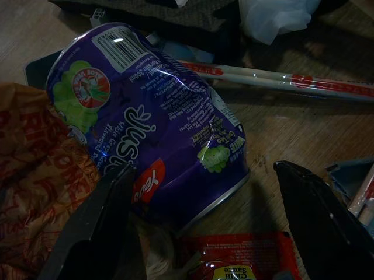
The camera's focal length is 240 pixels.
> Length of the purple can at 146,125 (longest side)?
10.5 centimeters
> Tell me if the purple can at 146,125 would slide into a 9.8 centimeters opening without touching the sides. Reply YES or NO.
YES
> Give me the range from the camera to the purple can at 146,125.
10.9 centimeters
